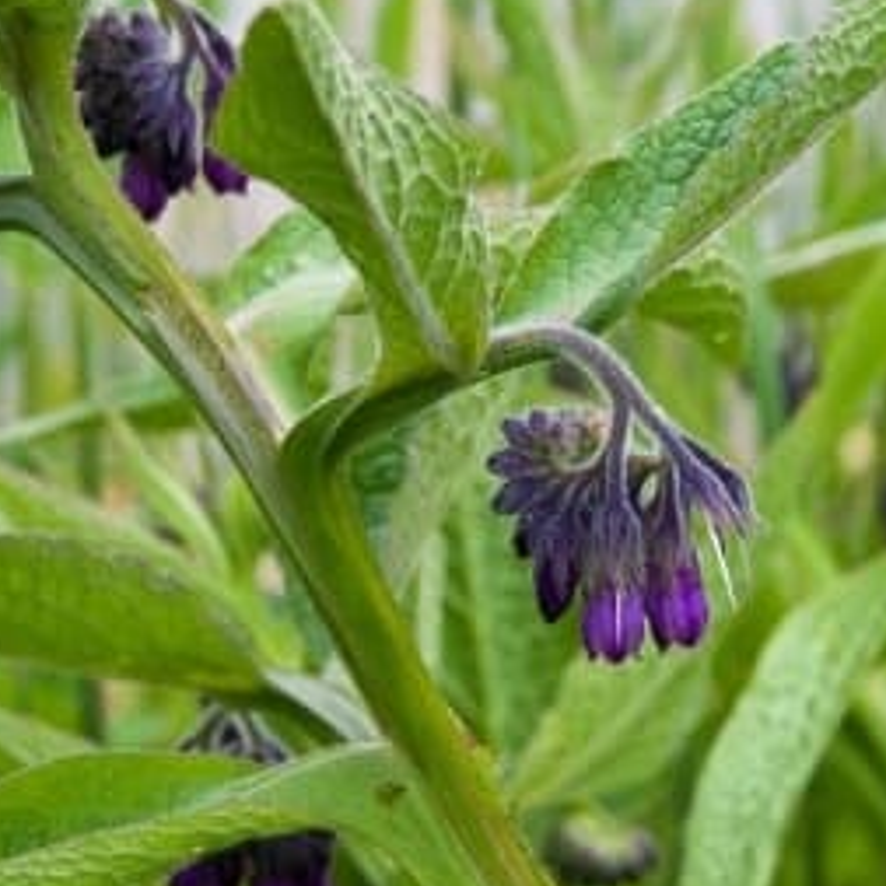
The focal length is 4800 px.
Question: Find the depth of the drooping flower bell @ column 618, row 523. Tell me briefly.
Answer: I'd say 55.4 cm.

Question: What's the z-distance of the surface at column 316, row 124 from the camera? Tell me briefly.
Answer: It's 50.1 cm away.

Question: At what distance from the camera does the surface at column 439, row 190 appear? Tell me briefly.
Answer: It's 52.1 cm away.

